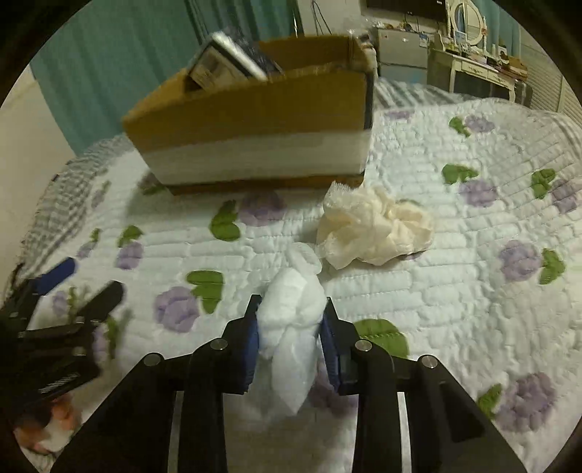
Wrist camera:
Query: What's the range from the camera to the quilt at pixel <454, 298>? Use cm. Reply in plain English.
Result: Relative to the camera, the quilt at pixel <454, 298> sits at a depth of 12.0 cm.
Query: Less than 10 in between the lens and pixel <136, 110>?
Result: yep
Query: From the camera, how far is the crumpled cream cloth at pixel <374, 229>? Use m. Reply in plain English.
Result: The crumpled cream cloth at pixel <374, 229> lies at roughly 0.123 m from the camera.
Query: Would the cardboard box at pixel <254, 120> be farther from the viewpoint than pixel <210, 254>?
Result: nope
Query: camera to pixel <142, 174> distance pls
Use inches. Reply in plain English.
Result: Looking through the camera, pixel <142, 174> is about 10.6 in away.
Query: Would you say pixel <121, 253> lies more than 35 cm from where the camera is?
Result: nope
